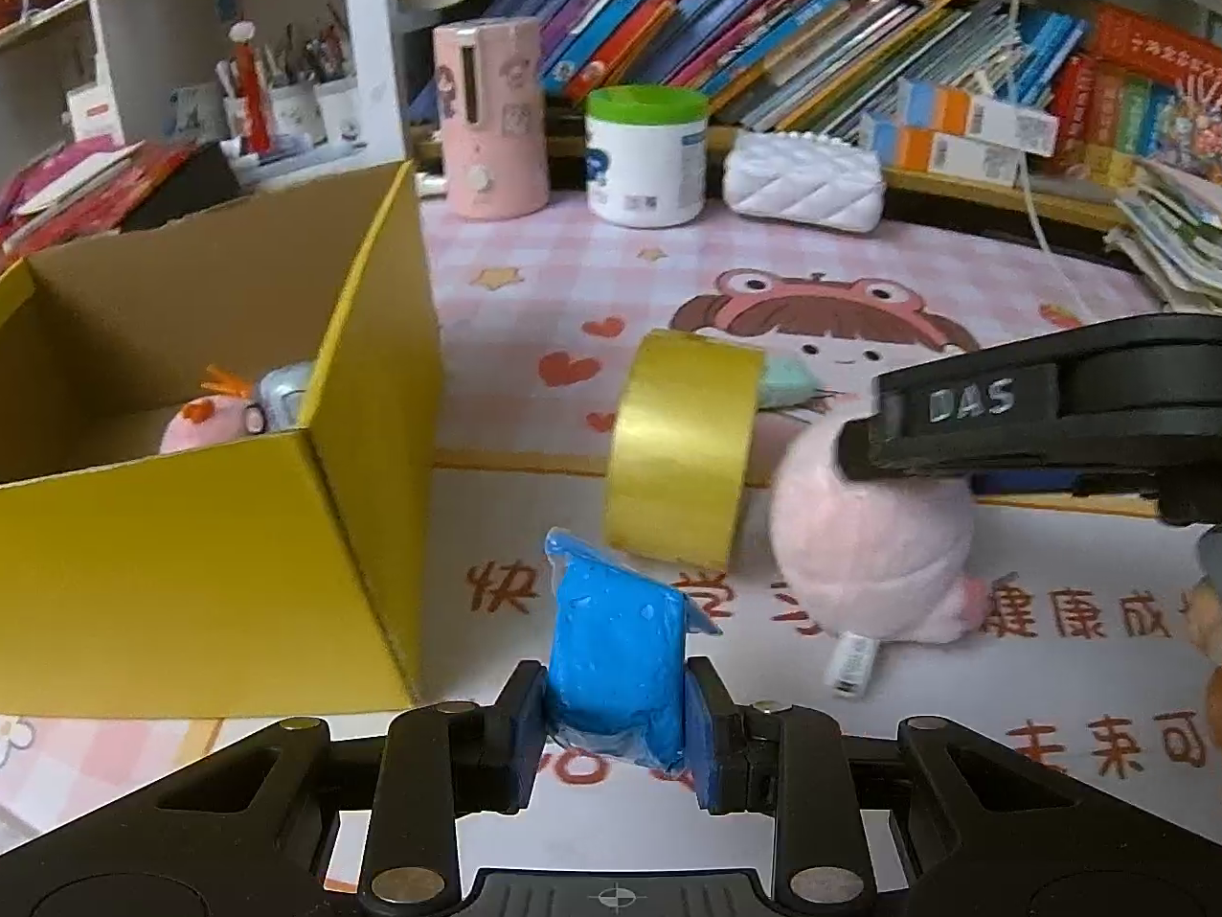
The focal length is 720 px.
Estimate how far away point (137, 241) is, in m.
0.291
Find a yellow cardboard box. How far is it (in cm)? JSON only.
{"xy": [140, 571], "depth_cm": 16.4}
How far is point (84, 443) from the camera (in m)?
0.336
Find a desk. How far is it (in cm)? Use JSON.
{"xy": [810, 255], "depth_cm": 49.4}
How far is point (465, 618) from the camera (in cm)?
25.8
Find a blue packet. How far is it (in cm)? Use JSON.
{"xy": [616, 662], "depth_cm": 13.8}
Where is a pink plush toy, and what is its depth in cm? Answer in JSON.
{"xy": [872, 557], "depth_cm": 20.5}
